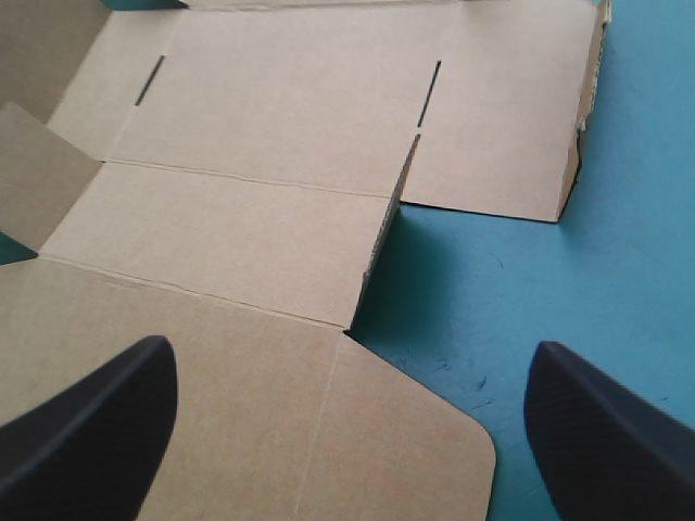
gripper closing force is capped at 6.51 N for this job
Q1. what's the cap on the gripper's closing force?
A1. the closing force is capped at 6.51 N.

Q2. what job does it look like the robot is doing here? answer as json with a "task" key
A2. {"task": "folding or assembling a flattened cardboard box"}

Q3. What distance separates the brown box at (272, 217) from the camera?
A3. 395 mm

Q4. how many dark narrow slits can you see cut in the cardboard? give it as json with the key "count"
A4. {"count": 2}

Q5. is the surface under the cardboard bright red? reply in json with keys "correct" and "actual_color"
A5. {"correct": false, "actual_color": "blue-teal"}

